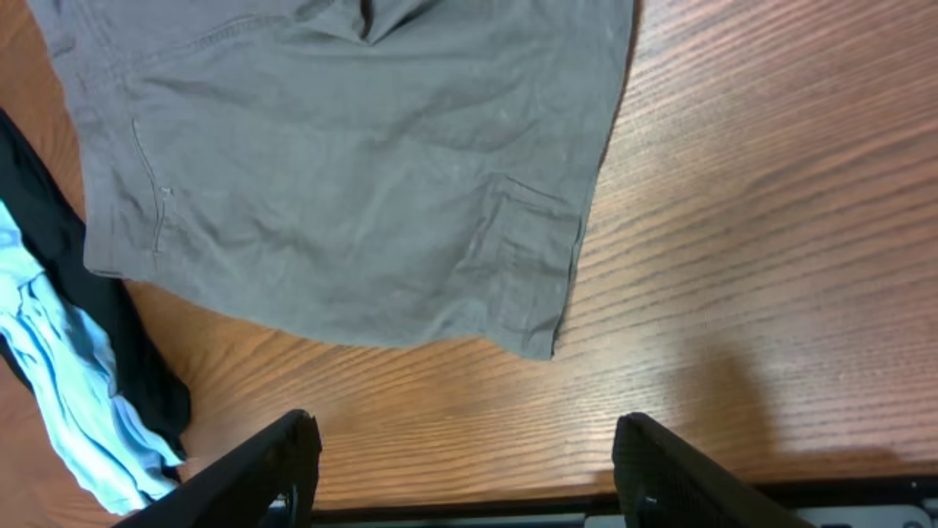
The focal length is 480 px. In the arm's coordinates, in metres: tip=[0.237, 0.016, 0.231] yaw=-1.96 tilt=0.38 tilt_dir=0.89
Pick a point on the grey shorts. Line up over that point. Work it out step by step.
Grey shorts: at (343, 147)
Going straight down, the gripper lands at: (600, 206)
Error right in the image ≈ -0.199 m
Error up in the image ≈ 0.030 m
Image right, in the arm's axes = (cos(yaw), sin(yaw)) = (cos(-1.96), sin(-1.96)) = (-0.379, -0.925)
Image up, in the arm's axes = (-sin(yaw), cos(yaw)) = (0.925, -0.379)
Move = error right × image right + error up × image up = -0.199 × (-0.379, -0.925) + 0.030 × (0.925, -0.379) = (0.103, 0.173) m
Goal = tip + move = (0.237, 0.016) + (0.103, 0.173) = (0.340, 0.189) m
Distance to move = √(0.103² + 0.173²) = 0.201 m
Lined up before moving (within 0.02 m)? 0.201 ≥ 0.02, so no
